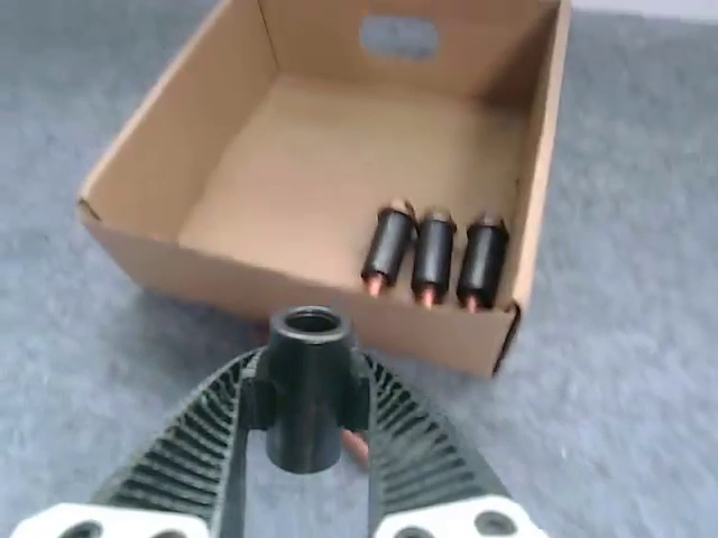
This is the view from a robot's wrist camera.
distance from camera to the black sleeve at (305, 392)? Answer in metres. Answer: 0.109 m.
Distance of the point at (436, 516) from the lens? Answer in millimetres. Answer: 75 mm.
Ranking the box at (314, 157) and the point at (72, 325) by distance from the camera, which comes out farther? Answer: The box at (314, 157).
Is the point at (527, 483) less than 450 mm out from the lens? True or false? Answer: True.
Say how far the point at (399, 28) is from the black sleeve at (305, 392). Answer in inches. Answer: 13.3 in.
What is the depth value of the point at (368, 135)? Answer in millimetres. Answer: 314 mm.
